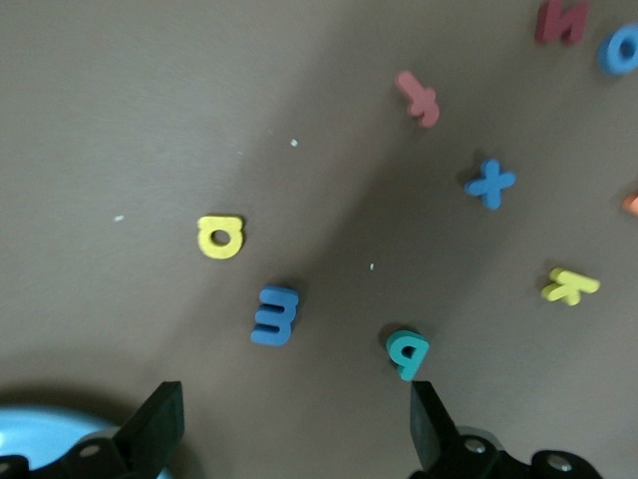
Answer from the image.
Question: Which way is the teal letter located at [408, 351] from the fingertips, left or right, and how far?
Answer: 6.8 centimetres right

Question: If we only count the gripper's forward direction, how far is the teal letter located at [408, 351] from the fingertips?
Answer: 9.5 centimetres

